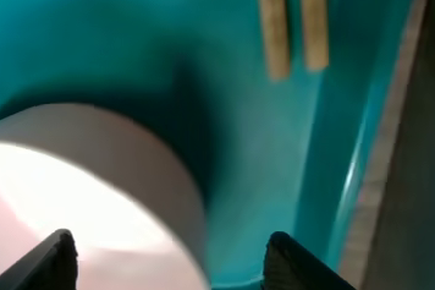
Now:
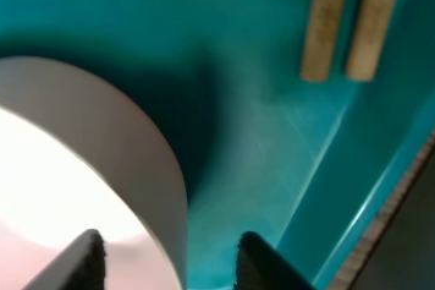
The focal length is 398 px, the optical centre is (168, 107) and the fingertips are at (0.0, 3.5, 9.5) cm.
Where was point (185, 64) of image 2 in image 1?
[174, 83]
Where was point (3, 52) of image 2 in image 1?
[27, 103]
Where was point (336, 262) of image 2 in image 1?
[340, 235]
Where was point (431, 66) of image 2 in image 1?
[370, 46]
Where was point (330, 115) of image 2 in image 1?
[304, 102]
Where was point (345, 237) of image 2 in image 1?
[341, 211]
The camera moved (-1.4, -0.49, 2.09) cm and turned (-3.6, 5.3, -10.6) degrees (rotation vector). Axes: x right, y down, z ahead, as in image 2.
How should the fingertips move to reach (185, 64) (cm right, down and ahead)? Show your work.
Match in image 1: (174, 83)
Lens distortion: small
Corrected for the turn = (174, 83) rotated by (3.6, -5.3, 10.6) degrees = (144, 56)
Shift in x = 144 - 185 = -41 px
Pixels from centre = 144 - 168 = -24 px
Depth = (focal length * move right - pixels from centre * move ahead) / shift = (398 * (-1.4) - (-24) * 2.09) / (-41) = (-557.2 - (-50.16)) / (-41) = -507.04 / (-41) = 12.4 cm
Right of the camera = (x - centre x) * depth / focal length = (185 - 168) * 12.4 / 398 = 0.5 cm
Down from the camera = (y - centre y) * depth / focal length = (64 - 107) * 12.4 / 398 = -1.3 cm
Offset = (right, down, depth) - fingertips = (0.5, -1.3, 12.4) - (0.0, 3.5, 9.5) = (0.5, -4.8, 2.9) cm
Is that point where the fingertips would close? no
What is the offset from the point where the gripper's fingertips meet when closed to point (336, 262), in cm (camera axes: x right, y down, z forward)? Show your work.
Match in image 1: (340, 235)
Lens distortion: small
Corrected for the turn = (340, 235) rotated by (3.6, -5.3, 10.6) degrees = (273, 229)
Shift in x = 273 - 336 = -63 px
Pixels from centre = 273 - 168 = 105 px
Depth = (focal length * move right - pixels from centre * move ahead) / shift = (398 * (-1.4) - 105 * 2.09) / (-63) = (-557.2 - 219.45) / (-63) = -776.65 / (-63) = 12.3 cm
Right of the camera = (x - centre x) * depth / focal length = (336 - 168) * 12.3 / 398 = 5.2 cm
Down from the camera = (y - centre y) * depth / focal length = (262 - 107) * 12.3 / 398 = 4.8 cm
Offset = (right, down, depth) - fingertips = (5.2, 4.8, 12.3) - (0.0, 3.5, 9.5) = (5.2, 1.3, 2.8) cm
Is that point where the fingertips would close? no
